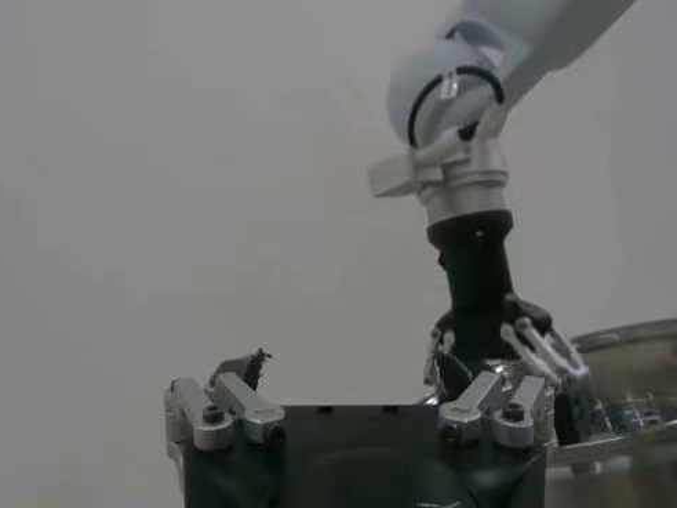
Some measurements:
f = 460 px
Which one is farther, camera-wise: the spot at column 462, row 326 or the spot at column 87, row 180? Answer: spot at column 87, row 180
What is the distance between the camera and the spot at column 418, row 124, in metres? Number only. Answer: 0.34
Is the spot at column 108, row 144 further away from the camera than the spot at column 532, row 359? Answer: yep
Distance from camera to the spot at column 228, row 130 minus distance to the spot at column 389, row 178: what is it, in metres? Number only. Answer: 0.28
